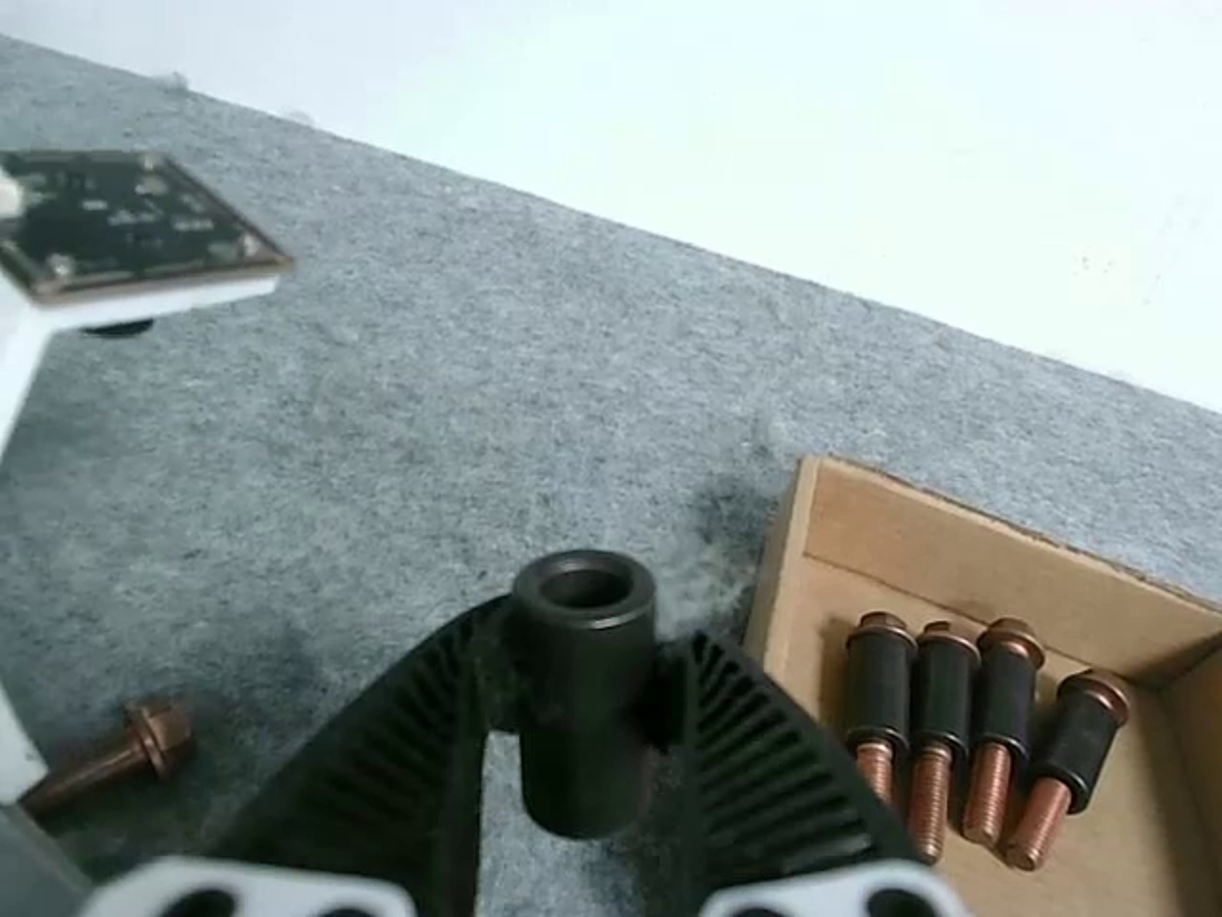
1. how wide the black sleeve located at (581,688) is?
21 mm
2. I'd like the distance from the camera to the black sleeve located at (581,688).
114 mm
